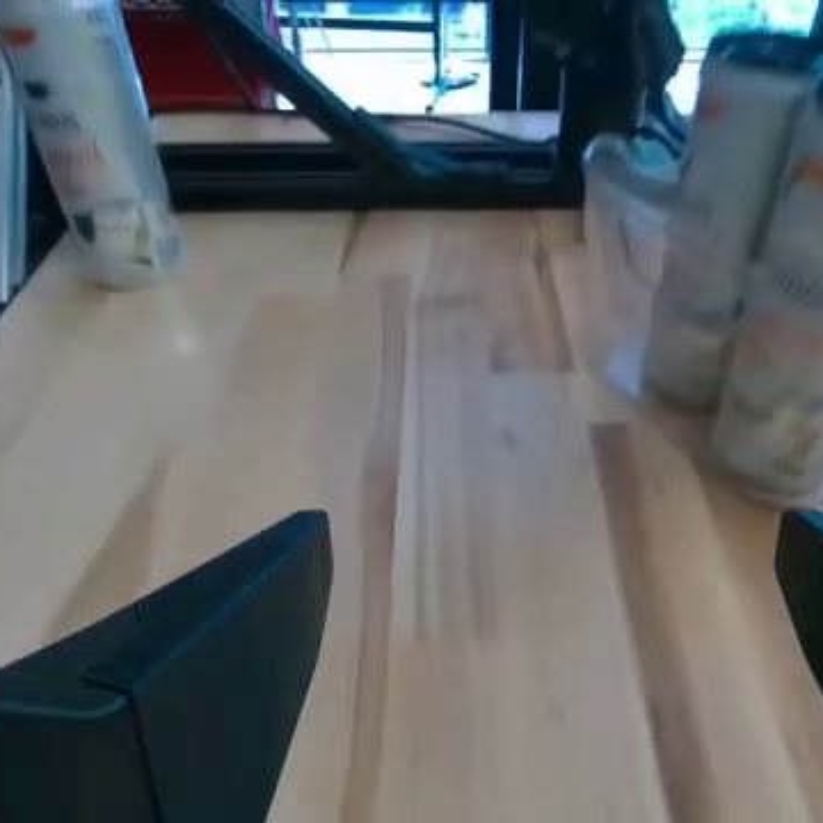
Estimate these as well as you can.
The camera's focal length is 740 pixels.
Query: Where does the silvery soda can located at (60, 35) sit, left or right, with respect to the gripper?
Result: left
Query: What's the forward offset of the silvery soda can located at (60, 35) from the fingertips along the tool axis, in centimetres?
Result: 28.9
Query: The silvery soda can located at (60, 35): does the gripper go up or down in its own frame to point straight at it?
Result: up
